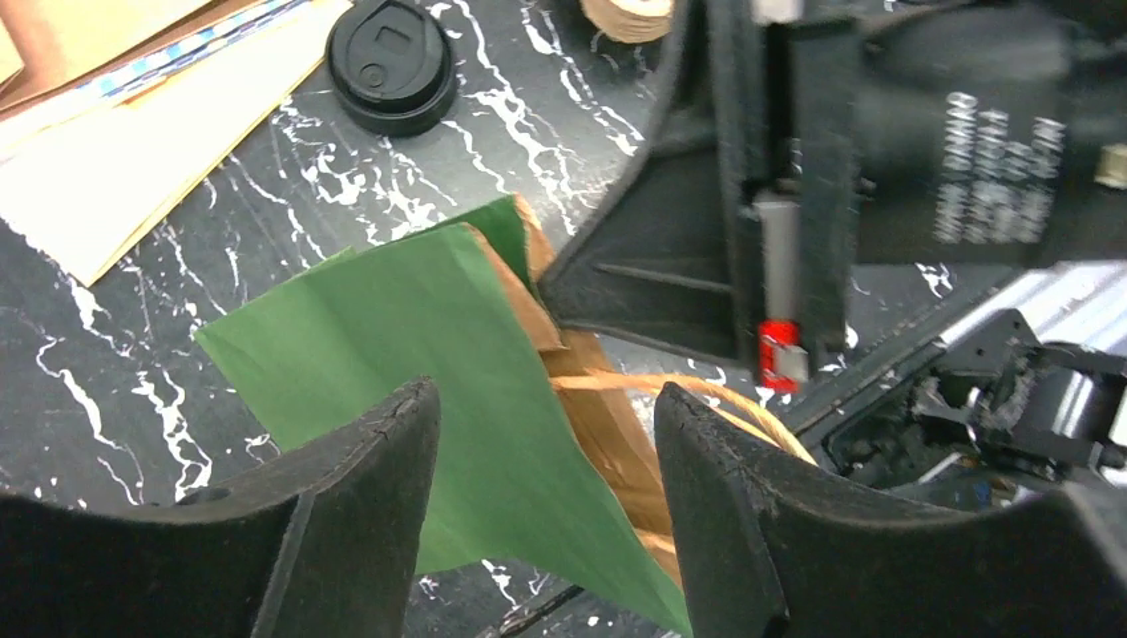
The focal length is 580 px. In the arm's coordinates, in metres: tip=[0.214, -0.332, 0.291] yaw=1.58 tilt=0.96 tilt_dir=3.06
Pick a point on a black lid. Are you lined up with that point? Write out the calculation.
Black lid: pixel (388, 53)
Where the gripper would land if it went straight down: (523, 386)
Error right in the picture: about -0.078 m
Error up in the picture: about 0.215 m
Picture right, in the arm's axes = (cos(yaw), sin(yaw)) = (cos(1.58), sin(1.58)) = (-0.009, 1.000)
Picture up, in the arm's axes = (-sin(yaw), cos(yaw)) = (-1.000, -0.009)
Move = error right * picture right + error up * picture up = -0.078 * (-0.009, 1.000) + 0.215 * (-1.000, -0.009) = (-0.214, -0.080) m
New position = tip + move = (0.214, -0.332) + (-0.214, -0.080) = (0.000, -0.412) m
Distance to move = sqrt((-0.214)^2 + (-0.080)^2) = 0.228 m
Lined up (within 0.02 m)? 0.228 >= 0.02, so no
